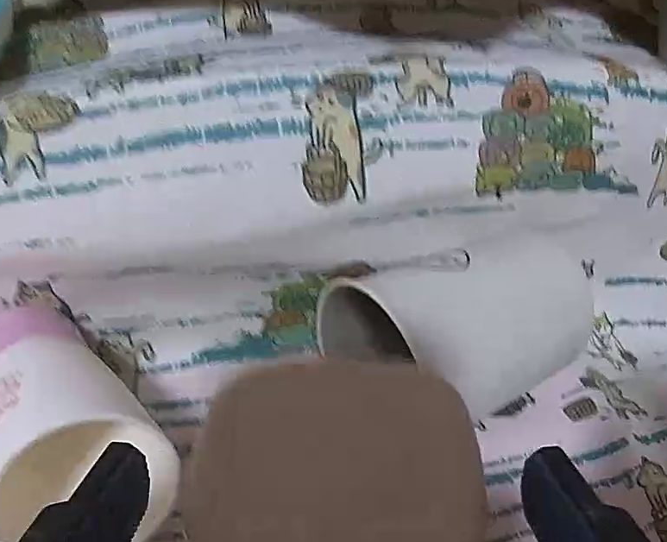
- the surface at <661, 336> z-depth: 0.318 meters
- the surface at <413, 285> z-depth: 0.202 meters
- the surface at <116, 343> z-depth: 0.263 meters
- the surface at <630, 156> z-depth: 0.251 meters
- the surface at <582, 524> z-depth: 0.079 meters
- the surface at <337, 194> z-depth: 0.223 meters
